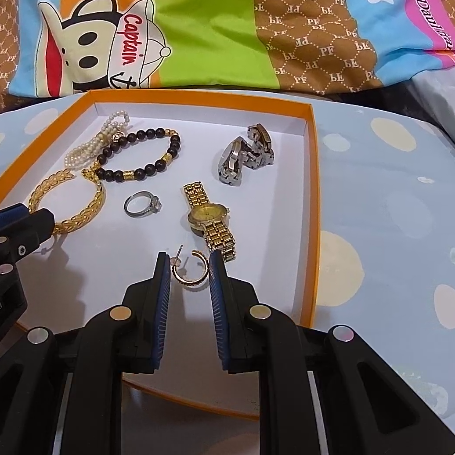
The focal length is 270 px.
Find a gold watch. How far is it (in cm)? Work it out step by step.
Location: (206, 217)
Edge pixels: (190, 225), (224, 219)
Apparent size = sqrt((224 - 190)^2 + (225 - 219)^2) = 35 px
True size ≈ 2.0 cm
Distance from the camera = focal length * true size / apparent size = 270 * 2.0 / 35 = 15.4 cm
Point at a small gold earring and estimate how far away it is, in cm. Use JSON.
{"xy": [196, 252], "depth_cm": 14.6}
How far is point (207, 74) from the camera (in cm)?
32.7
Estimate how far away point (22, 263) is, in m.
0.151
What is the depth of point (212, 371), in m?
0.104
